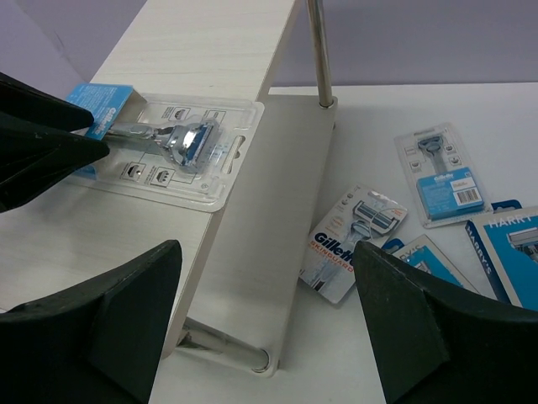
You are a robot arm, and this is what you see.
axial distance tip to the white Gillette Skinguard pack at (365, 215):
25.6 cm
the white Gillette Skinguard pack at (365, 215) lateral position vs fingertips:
right: 16.6 cm
